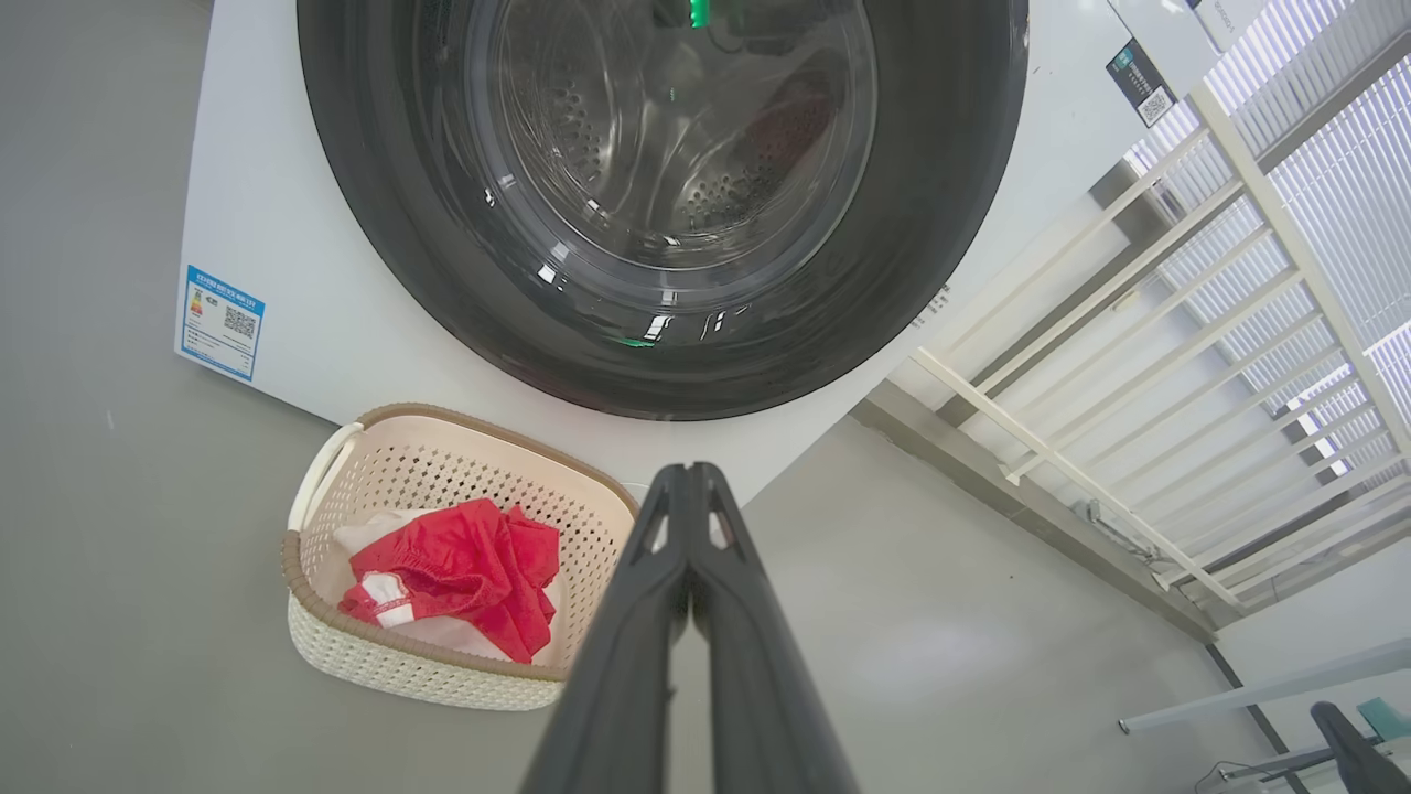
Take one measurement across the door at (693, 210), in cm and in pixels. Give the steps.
Physical span ≈ 46.7 cm
Edges: (351, 210), (987, 210)
Span in the image = 987 − 351 = 636 px
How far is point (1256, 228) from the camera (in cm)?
131.6
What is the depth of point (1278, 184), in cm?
132.5
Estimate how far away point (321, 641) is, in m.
0.351
